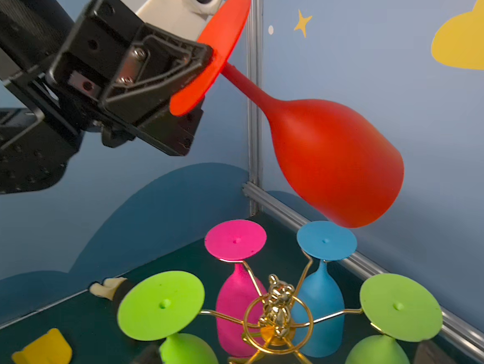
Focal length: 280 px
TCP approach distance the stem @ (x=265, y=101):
13.3 cm.
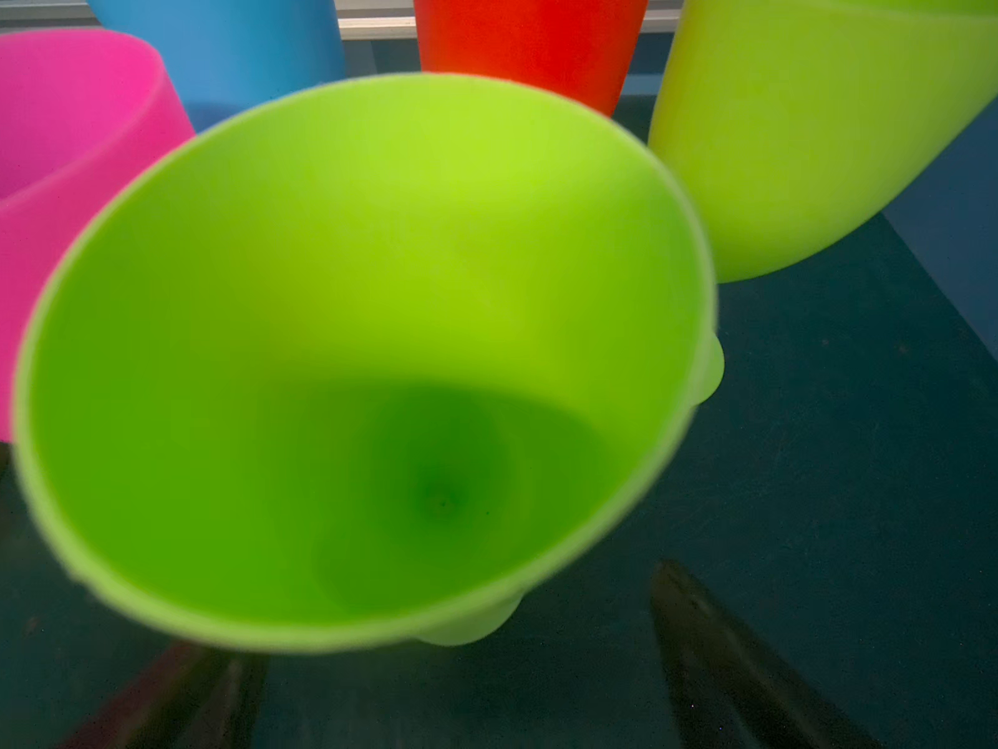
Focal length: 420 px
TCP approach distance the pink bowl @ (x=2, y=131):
6.1 cm.
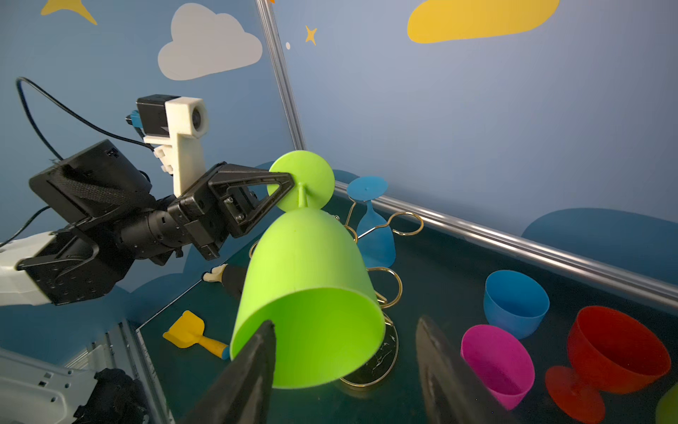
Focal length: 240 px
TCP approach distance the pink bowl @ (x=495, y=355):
15.2 cm.
